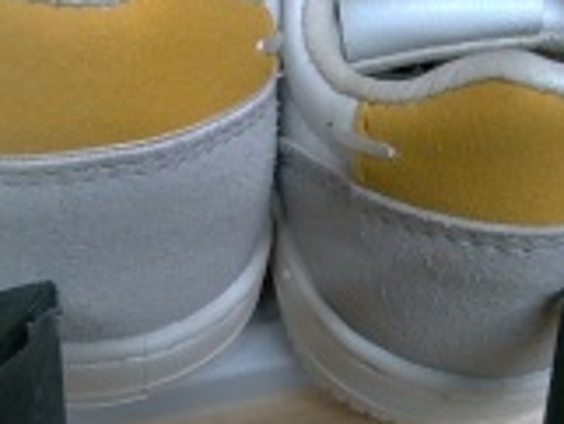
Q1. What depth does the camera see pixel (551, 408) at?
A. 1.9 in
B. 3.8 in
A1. B.

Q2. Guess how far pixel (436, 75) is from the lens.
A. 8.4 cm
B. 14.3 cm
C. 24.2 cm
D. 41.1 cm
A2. A.

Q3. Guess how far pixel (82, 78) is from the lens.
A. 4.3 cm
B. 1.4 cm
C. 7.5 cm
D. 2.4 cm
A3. C.

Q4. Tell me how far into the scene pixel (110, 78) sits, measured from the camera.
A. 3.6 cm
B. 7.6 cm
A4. B.

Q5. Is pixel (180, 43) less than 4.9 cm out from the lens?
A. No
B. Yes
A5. A.

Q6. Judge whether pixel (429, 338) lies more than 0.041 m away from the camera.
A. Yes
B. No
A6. A.

